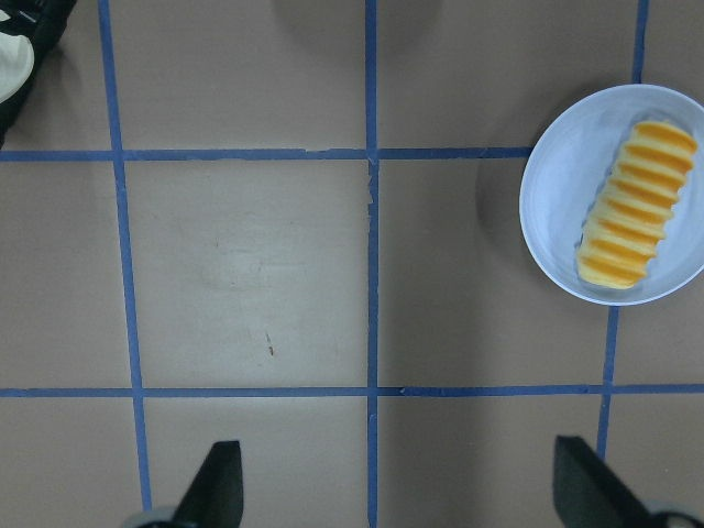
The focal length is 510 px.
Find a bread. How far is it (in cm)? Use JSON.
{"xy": [637, 202], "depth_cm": 44.5}
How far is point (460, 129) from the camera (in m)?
0.474
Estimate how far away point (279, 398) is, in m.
0.526
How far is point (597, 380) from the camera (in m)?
0.522
